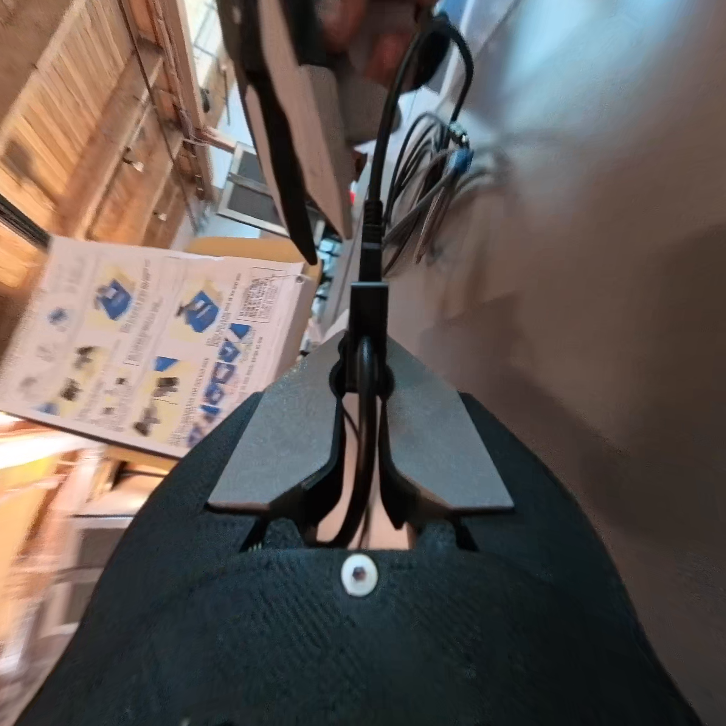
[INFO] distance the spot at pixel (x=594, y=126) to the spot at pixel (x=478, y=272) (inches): 3.1
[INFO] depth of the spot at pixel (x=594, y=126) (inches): 5.2
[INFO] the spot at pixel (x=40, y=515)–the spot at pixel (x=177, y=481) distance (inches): 254.2
